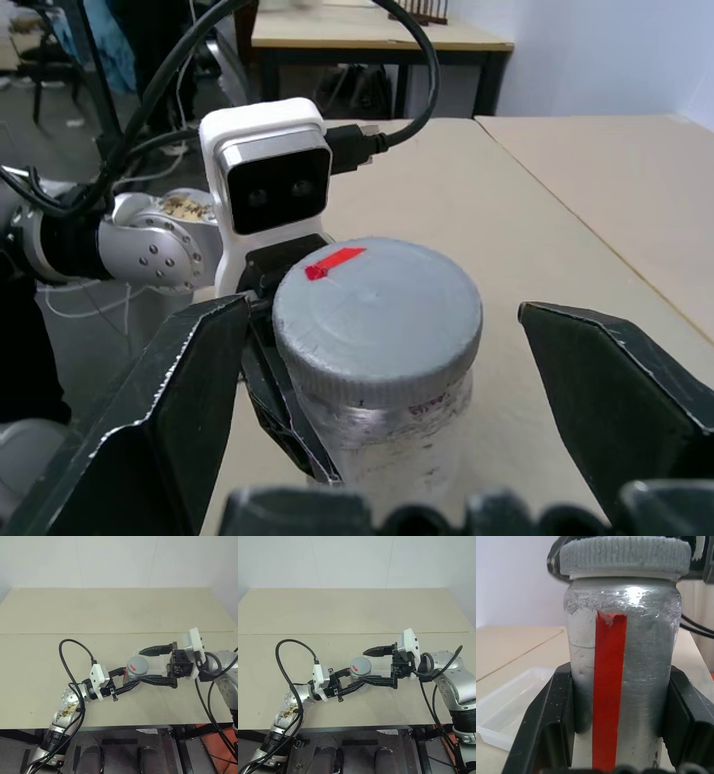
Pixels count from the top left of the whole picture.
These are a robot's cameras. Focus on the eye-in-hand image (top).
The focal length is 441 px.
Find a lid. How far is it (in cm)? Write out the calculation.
Position in the image: (376, 318)
Opposite edges: (273, 323), (480, 323)
Size in pixels = 480 - 273 = 207 px
Physical size ≈ 4.9 cm
Distance = focal length × physical size / size in pixels = 441 × 4.9 / 207 = 10.4 cm
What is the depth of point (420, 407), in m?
0.100
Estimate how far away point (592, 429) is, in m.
0.077
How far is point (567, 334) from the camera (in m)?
0.083
